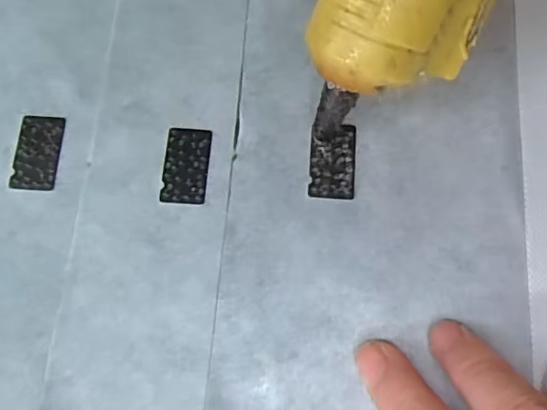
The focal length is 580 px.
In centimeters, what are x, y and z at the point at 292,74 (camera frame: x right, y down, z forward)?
(0.7, -4.9, 21.7)

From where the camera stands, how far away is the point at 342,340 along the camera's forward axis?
0.188 m

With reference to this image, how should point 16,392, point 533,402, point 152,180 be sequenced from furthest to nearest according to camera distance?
point 152,180, point 16,392, point 533,402

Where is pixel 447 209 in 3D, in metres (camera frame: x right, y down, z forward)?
(0.060, 0.002, 0.199)

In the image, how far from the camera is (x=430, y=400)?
0.163m

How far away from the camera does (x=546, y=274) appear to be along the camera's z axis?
194 mm

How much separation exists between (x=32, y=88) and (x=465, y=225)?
0.168 metres

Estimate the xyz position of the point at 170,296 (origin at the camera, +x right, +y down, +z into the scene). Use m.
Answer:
(-0.035, 0.031, 0.194)

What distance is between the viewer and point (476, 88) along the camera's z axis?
21.3cm

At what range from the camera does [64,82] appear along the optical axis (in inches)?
8.70

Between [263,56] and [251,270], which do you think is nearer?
[251,270]

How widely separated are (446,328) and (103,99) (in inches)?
5.79

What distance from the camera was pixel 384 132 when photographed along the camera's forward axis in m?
0.209

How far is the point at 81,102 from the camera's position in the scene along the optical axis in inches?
8.57

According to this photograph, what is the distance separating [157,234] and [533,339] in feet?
0.427

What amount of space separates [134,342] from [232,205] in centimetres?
5.6

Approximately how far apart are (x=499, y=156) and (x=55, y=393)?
0.556 feet

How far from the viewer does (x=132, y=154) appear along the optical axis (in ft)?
0.689

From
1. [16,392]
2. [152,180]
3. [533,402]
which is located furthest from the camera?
[152,180]

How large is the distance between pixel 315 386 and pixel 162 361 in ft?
0.165

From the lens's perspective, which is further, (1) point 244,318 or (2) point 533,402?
(1) point 244,318

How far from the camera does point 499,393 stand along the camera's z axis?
0.511 feet
